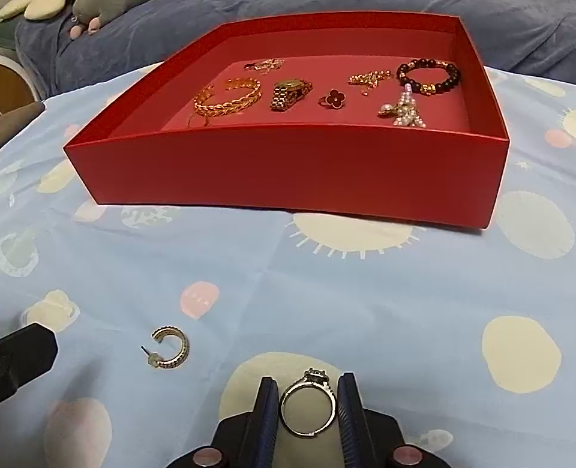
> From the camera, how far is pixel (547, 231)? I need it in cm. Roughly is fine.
Somewhere near 15 cm.
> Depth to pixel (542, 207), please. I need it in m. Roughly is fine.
The camera is 0.17 m from pixel (542, 207).
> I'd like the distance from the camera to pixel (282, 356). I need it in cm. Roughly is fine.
The depth is 13 cm.
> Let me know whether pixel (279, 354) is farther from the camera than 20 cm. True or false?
false
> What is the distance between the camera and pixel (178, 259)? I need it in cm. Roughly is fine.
About 18 cm from the camera.
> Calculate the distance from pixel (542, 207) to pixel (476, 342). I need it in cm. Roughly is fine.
About 10 cm.
